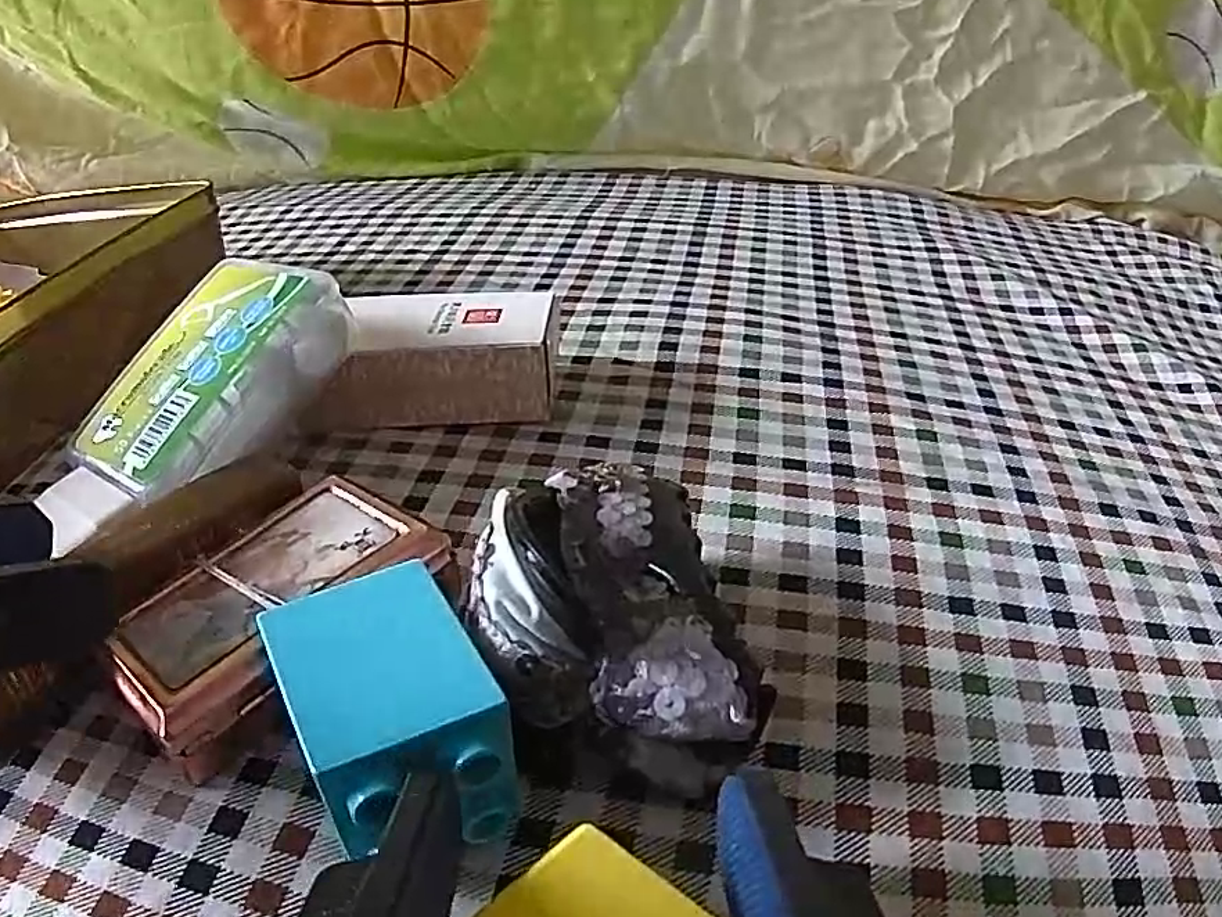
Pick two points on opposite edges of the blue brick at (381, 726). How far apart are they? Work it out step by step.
True size ≈ 3.1 cm
Edges: (302, 755), (498, 684)
Apparent size = sqrt((498 - 302)^2 + (755 - 684)^2) = 208 px
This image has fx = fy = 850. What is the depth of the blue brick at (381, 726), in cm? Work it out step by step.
Distance from the camera = focal length * true size / apparent size = 850 * 3.1 / 208 = 12.7 cm
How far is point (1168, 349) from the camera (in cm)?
29.6
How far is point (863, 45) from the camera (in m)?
0.365
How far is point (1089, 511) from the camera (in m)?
0.208
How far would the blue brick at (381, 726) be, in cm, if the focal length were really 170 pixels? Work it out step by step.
Distance from the camera = focal length * true size / apparent size = 170 * 3.1 / 208 = 2.5 cm
